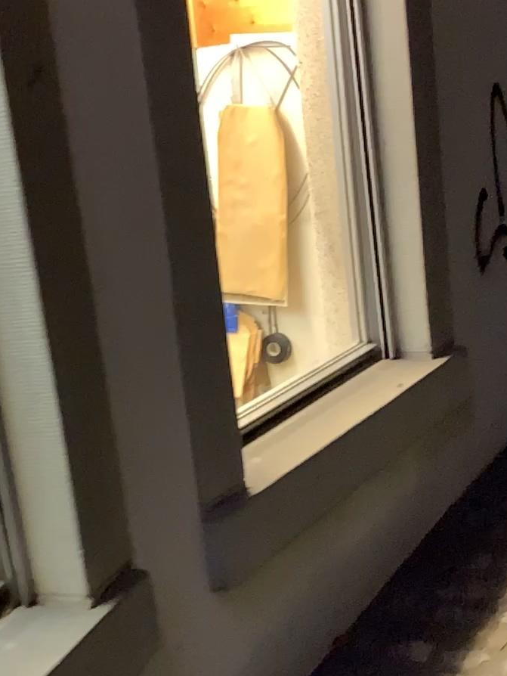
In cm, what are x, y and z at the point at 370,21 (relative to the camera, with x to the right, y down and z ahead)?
(26, -72, 282)

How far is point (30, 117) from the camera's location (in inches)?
64.4

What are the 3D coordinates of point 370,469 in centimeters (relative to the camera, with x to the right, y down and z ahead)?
(25, 28, 260)

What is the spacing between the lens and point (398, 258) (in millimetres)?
2892

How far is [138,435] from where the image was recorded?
188cm

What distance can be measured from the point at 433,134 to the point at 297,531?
3.60 ft

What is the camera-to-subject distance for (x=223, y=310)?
2.32 meters

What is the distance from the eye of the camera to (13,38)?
62.8 inches

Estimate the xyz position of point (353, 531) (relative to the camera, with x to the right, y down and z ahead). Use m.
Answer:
(0.21, 0.41, 2.54)

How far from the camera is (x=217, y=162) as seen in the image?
2333mm

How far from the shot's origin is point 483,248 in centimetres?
330

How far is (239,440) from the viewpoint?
7.41ft

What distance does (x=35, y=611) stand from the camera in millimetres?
1718
